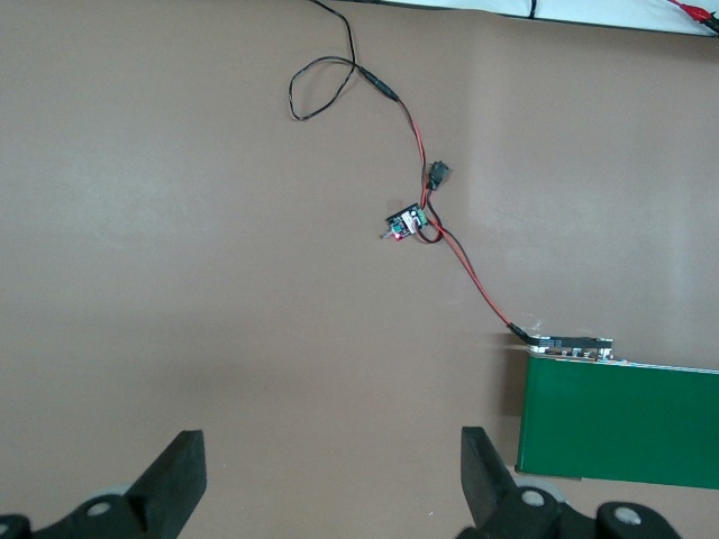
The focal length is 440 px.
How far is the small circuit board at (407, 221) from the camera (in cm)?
59.3
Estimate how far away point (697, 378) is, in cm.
54.7
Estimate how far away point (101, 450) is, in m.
0.622
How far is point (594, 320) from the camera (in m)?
0.615
